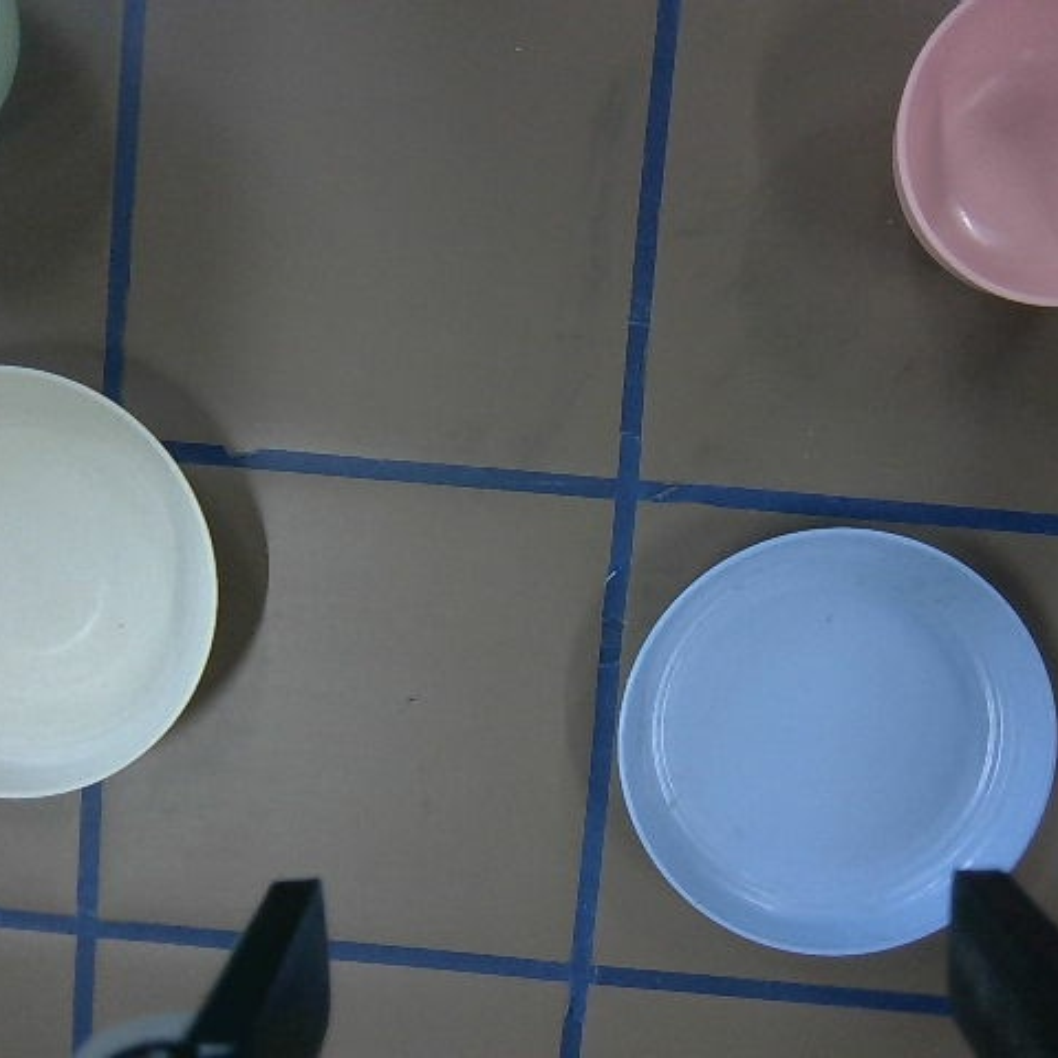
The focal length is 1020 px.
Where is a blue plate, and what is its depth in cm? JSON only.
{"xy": [838, 741], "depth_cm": 49.1}
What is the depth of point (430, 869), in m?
0.502
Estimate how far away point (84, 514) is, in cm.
48.2
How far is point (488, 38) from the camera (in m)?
0.467
